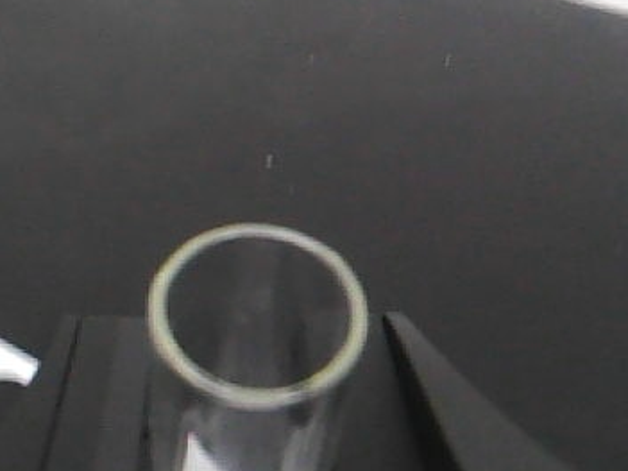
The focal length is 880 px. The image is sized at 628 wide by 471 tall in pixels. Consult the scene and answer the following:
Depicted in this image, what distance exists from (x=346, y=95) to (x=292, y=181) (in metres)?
0.09

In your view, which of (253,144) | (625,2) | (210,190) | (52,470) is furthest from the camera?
(625,2)

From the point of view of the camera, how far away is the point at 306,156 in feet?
1.56

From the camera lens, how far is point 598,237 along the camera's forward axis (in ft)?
1.48

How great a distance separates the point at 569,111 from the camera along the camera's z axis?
0.53 metres

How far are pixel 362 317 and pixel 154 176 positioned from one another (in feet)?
1.22

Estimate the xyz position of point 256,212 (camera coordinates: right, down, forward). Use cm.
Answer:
(-2.8, -1.1, 44.0)

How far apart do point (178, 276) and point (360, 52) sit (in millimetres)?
483

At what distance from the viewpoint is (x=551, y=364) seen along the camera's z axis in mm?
387

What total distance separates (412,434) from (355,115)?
421 millimetres

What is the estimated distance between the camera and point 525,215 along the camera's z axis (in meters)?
0.46

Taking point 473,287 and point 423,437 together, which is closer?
point 423,437

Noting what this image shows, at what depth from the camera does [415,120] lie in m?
0.51

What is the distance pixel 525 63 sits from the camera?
22.31 inches

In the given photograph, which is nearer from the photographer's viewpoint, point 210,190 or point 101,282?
point 101,282

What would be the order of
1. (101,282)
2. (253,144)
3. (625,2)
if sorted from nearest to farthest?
(101,282), (253,144), (625,2)

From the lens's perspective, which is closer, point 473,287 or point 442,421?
point 442,421

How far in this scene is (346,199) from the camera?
0.45 m

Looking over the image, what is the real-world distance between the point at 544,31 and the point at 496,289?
254 millimetres

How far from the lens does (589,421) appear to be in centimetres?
36.8

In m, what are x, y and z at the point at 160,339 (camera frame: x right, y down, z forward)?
(-0.016, 0.011, 0.092)

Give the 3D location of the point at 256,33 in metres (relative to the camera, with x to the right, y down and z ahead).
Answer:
(-0.037, -0.133, 0.570)

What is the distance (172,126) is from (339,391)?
41.4cm
